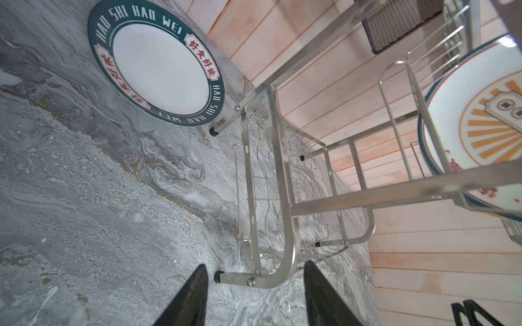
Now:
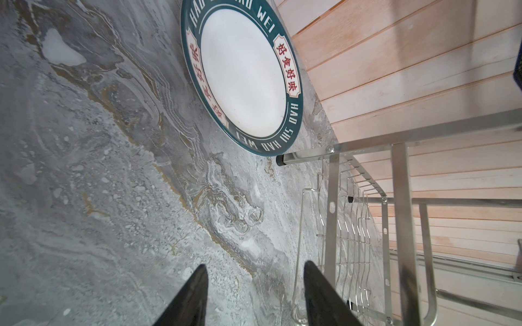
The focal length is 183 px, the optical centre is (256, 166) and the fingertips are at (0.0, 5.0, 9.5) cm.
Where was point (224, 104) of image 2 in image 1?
[144, 93]
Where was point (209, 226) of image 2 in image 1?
[151, 184]
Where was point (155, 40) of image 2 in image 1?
[74, 57]
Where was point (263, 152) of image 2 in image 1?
[187, 124]
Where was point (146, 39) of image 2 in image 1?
[67, 58]
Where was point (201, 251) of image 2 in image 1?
[147, 201]
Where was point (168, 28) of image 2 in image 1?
[84, 48]
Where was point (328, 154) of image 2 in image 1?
[237, 111]
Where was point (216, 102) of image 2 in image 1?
[135, 92]
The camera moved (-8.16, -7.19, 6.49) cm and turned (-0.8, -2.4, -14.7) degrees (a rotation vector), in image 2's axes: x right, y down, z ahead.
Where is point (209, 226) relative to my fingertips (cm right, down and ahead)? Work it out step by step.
In image 1: (151, 184)
Lens distortion: small
Without the rotation = (151, 184) rotated by (0.8, 2.4, 14.7) degrees = (160, 155)
Parallax in y = 155 - 226 = -71 px
Pixels from centre = 155 - 166 = -11 px
Depth = (focal length · move down - pixels from centre · move ahead) / parallax = (183 · (-7.19) - (-11) · 6.49) / (-71) = (-1315.77 - (-71.39)) / (-71) = -1244.38 / (-71) = 17.5 cm
Right of the camera ≈ -4.5 cm
Down from the camera ≈ 5.4 cm
Offset = (right, down, depth) - fingertips = (-4.5, 5.4, 17.5) - (0.0, 5.0, 9.5) = (-4.5, 0.4, 8.0) cm
Is that point where the fingertips would close? no
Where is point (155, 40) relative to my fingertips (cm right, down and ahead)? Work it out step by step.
In image 1: (74, 57)
Lens distortion: small
Without the rotation = (74, 57) rotated by (0.8, 2.4, 14.7) degrees = (119, 17)
Parallax in x = 119 - 155 = -36 px
Pixels from centre = 119 - 256 = -137 px
Depth = (focal length · move right - pixels from centre · move ahead) / parallax = (183 · (-8.16) - (-137) · 6.49) / (-36) = (-1493.28 - (-889.13)) / (-36) = -604.15 / (-36) = 16.8 cm
Right of the camera ≈ -9.3 cm
Down from the camera ≈ -11.0 cm
Offset = (right, down, depth) - fingertips = (-9.3, -11.0, 16.8) - (0.0, 5.0, 9.5) = (-9.3, -16.0, 7.3) cm
Is that point where the fingertips would close? no
